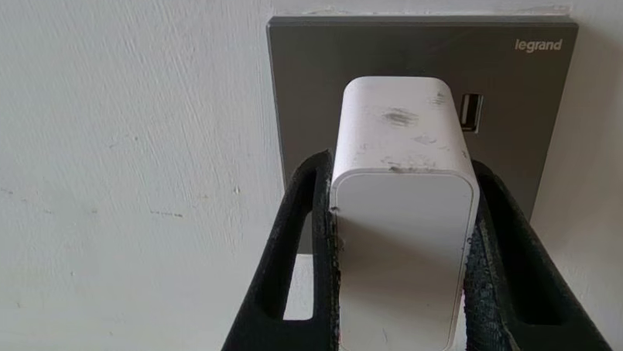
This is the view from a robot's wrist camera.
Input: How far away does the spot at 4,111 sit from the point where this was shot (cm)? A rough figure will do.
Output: 18
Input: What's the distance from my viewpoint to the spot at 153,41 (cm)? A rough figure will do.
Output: 15
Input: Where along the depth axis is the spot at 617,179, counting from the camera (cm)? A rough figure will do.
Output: 16
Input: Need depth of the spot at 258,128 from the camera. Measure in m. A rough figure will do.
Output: 0.17
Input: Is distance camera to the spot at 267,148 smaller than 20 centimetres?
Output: Yes.
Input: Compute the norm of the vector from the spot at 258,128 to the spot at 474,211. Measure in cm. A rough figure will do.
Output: 9
